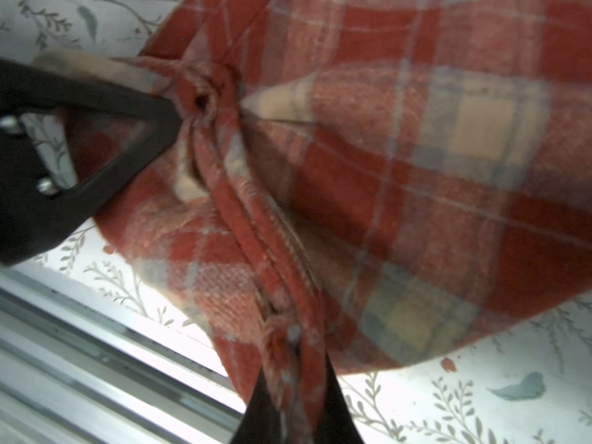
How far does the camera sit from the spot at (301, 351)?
approximately 3.1 in
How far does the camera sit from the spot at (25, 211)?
approximately 3.8 in
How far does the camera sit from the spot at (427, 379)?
approximately 5.7 in
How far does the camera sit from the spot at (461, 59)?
approximately 4.2 in
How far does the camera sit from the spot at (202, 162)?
approximately 4.8 in
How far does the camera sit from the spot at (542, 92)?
approximately 3.9 in
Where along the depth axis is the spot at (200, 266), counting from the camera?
approximately 4.1 in
